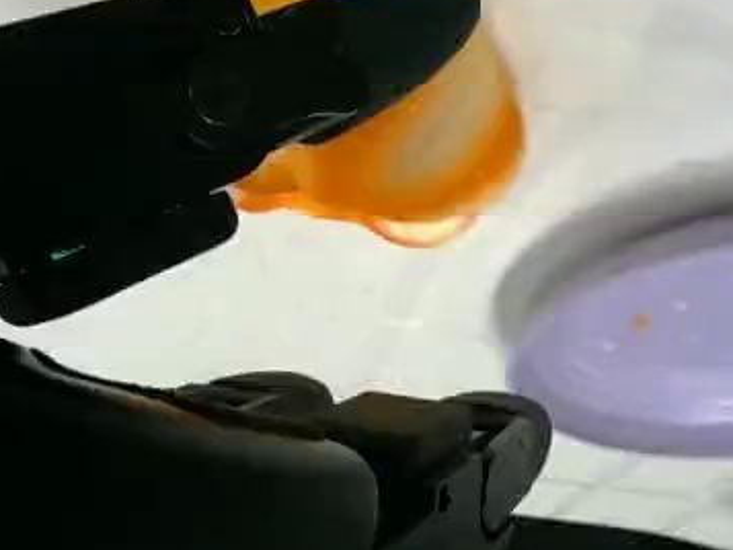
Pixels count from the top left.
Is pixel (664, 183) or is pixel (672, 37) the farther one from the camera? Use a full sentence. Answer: Between pixel (664, 183) and pixel (672, 37), the one lying at greater depth is pixel (664, 183).
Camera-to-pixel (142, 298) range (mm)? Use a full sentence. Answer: Judging by eye, pixel (142, 298) is 348 millimetres from the camera.
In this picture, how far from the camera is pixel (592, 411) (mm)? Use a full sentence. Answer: Relative to the camera, pixel (592, 411) sits at a depth of 380 millimetres.
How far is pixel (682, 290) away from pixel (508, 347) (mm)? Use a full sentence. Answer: Pixel (682, 290) and pixel (508, 347) are 77 millimetres apart.
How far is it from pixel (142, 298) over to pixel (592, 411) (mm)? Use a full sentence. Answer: Taking depth into account, pixel (142, 298) and pixel (592, 411) are 213 millimetres apart.
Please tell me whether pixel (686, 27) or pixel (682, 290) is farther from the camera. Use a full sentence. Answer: Comparing how far pixel (686, 27) and pixel (682, 290) are from the camera, the farther is pixel (682, 290).
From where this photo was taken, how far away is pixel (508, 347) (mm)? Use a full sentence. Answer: Pixel (508, 347) has a depth from the camera of 347 millimetres.
